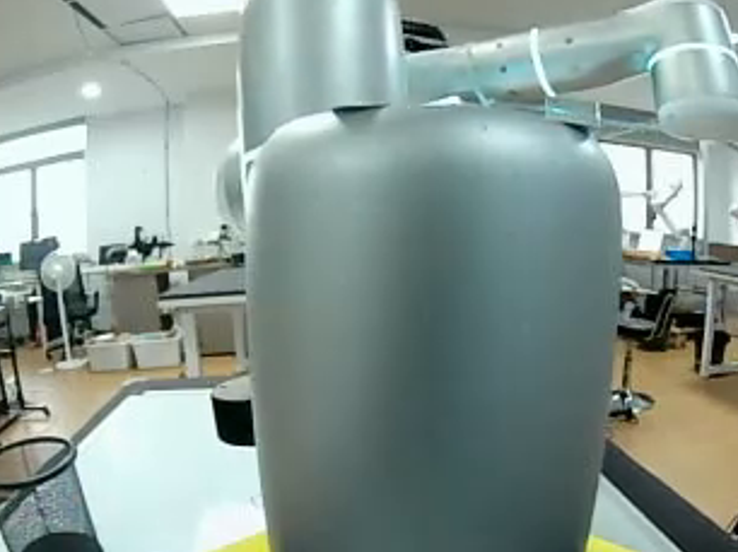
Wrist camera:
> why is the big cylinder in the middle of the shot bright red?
It isn't red, it's a silvery grey.
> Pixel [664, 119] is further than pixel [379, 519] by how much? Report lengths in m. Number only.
0.47
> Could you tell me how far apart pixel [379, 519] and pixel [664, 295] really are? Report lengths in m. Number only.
2.86
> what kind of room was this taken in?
a lab or workshop
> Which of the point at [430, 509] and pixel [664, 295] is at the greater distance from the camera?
pixel [664, 295]
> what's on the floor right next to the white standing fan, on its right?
white storage bins
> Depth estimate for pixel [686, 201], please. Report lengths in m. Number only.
4.79
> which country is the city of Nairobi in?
Kenya
